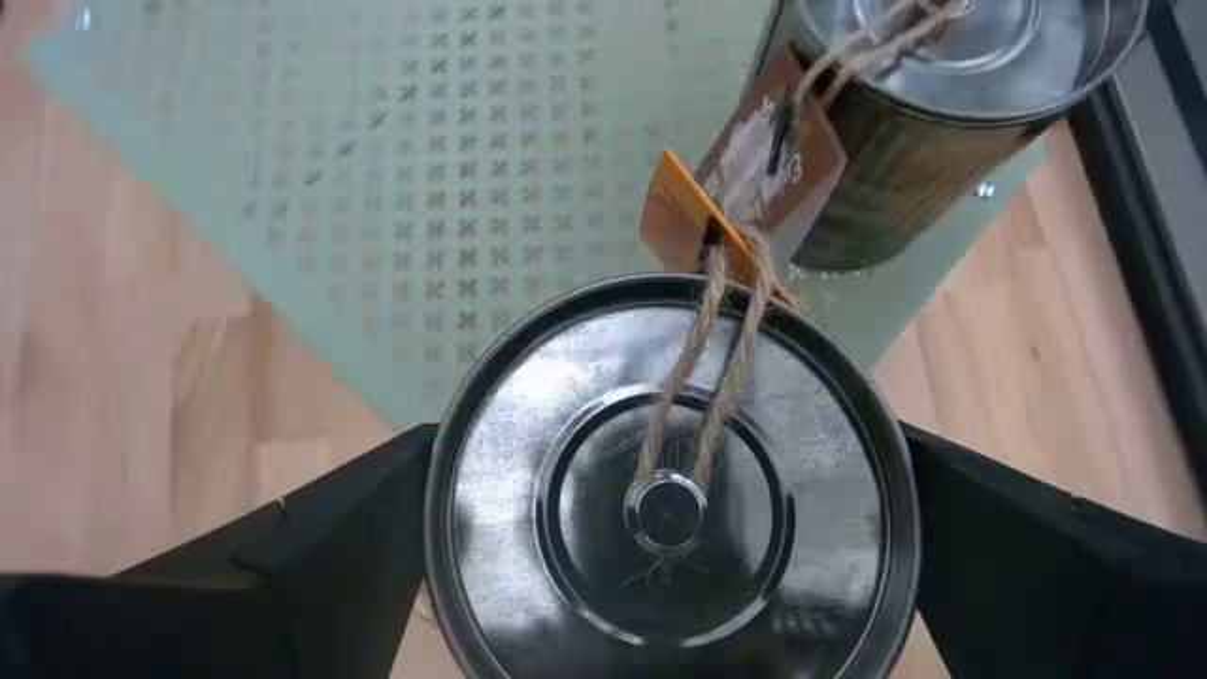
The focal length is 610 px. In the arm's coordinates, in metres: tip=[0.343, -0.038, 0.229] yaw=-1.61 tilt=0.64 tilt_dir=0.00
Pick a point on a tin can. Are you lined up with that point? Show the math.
Tin can: at (945, 110)
Going straight down, the gripper lands at: (659, 450)
Gap right in the picture ≈ 0.061 m
Gap up in the picture ≈ 0.070 m
Picture right, in the arm's axes = (cos(yaw), sin(yaw)) = (cos(-1.61), sin(-1.61)) = (-0.039, -0.999)
Picture up, in the arm's axes = (-sin(yaw), cos(yaw)) = (0.999, -0.039)
Move = gap right × picture right + gap up × picture up = 0.061 × (-0.039, -0.999) + 0.070 × (0.999, -0.039) = (0.068, -0.064) m
Goal = tip + move = (0.343, -0.038) + (0.068, -0.064) = (0.411, -0.102) m
Length of the move = √(0.068² + (-0.064)²) = 0.093 m
Lined up (within 0.02 m)? 0.093 ≥ 0.02, so no
